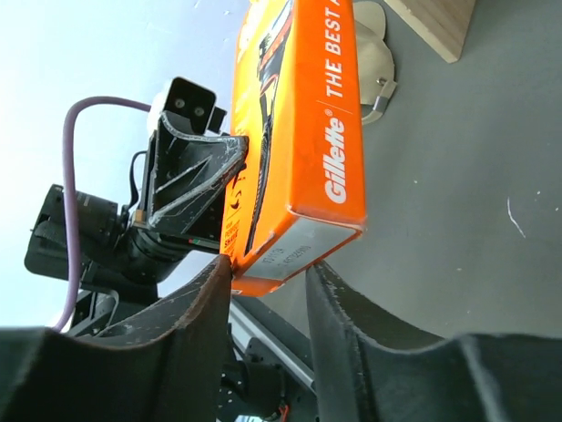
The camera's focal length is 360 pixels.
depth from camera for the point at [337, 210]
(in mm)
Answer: Roughly 94 mm.
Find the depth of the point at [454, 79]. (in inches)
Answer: Approximately 16.5 in.
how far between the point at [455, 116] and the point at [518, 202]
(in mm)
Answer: Roughly 133 mm in a straight line.
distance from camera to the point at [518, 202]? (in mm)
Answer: 312 mm.
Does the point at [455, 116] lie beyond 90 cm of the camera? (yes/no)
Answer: No
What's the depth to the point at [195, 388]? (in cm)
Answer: 8.0 cm, roughly.
